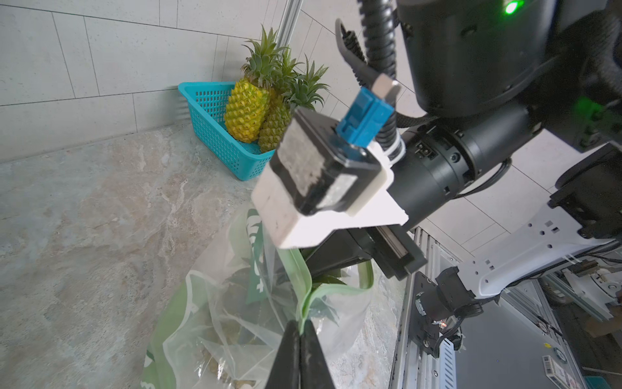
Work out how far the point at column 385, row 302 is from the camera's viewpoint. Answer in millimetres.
Roughly 493 millimetres.
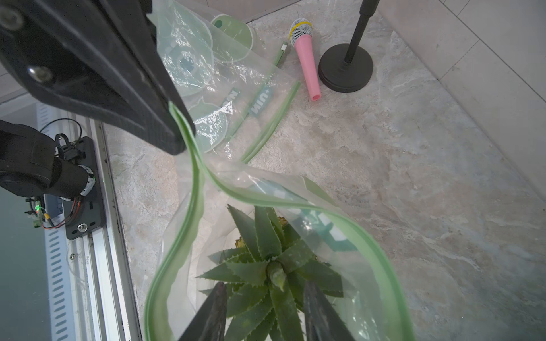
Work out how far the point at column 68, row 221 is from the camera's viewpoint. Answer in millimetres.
Roughly 372 millimetres.
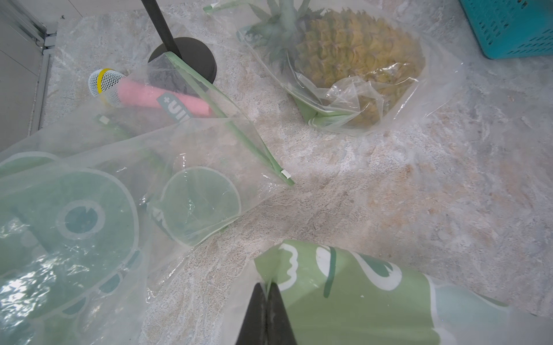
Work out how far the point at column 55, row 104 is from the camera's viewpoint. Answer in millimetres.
Roughly 317 millimetres.
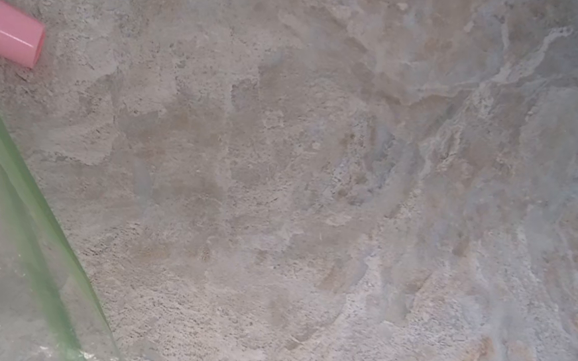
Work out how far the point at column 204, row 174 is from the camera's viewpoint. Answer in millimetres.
Roughly 249 millimetres.
